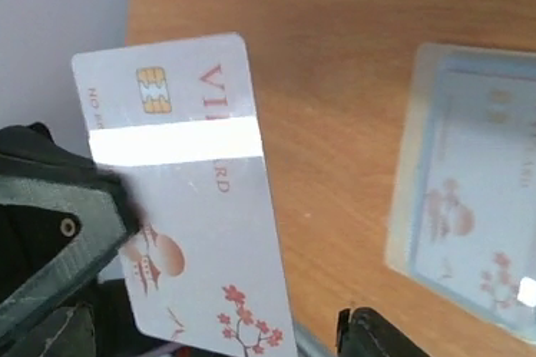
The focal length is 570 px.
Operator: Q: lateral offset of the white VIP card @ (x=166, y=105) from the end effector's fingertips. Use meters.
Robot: Maybe 0.012 m to the left.
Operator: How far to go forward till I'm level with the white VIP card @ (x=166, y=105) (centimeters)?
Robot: Roughly 5.4 cm.
